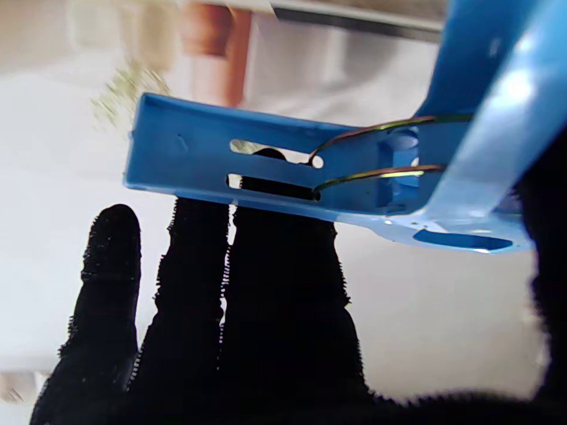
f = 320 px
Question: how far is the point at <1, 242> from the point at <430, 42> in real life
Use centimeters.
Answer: 76.3 cm

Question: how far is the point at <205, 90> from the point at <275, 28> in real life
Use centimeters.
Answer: 14.0 cm

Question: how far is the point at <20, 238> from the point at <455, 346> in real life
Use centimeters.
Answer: 81.0 cm

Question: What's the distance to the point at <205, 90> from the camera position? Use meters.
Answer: 0.489 m

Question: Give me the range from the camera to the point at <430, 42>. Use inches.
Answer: 20.5 in

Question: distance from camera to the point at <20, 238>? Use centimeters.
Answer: 49.1 cm

